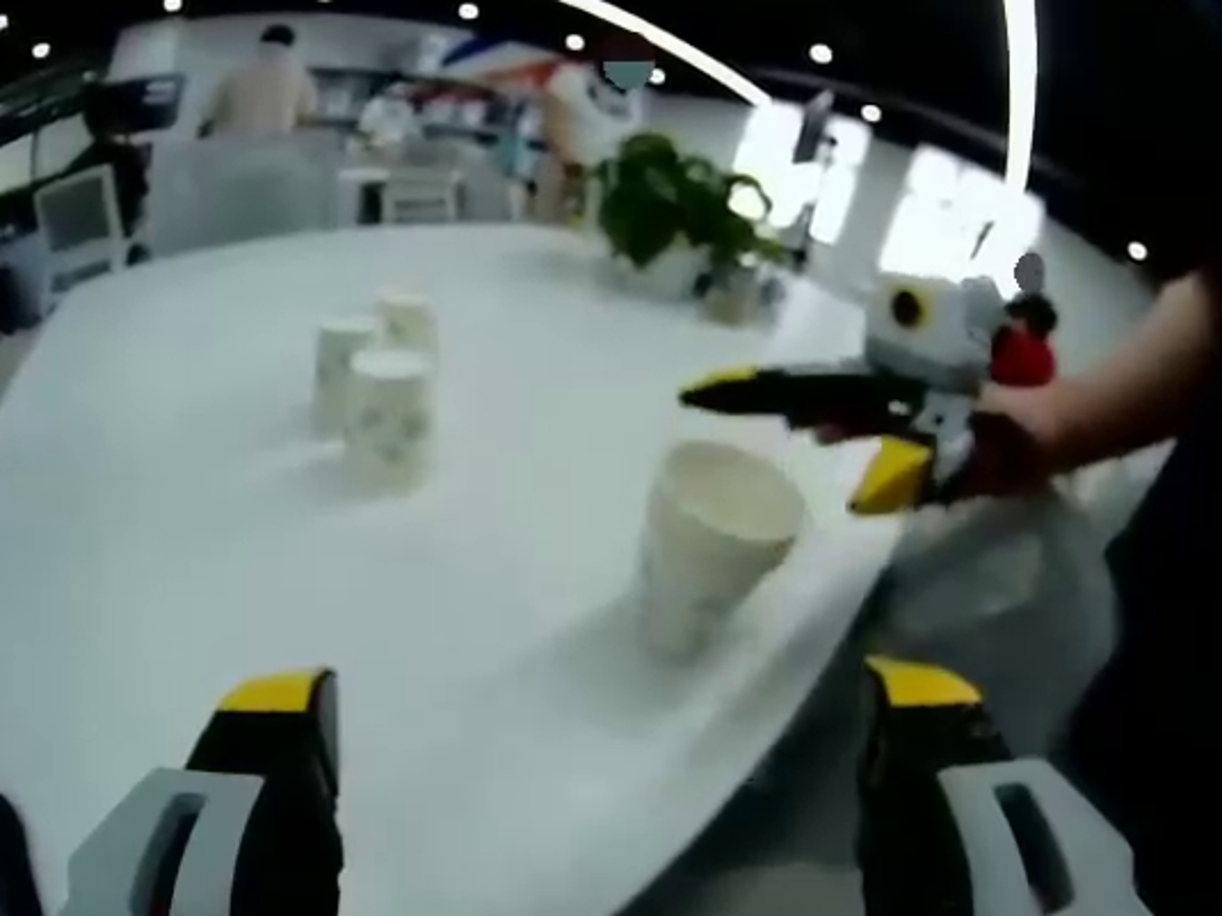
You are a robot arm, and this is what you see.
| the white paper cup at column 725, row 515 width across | 5.8 centimeters |
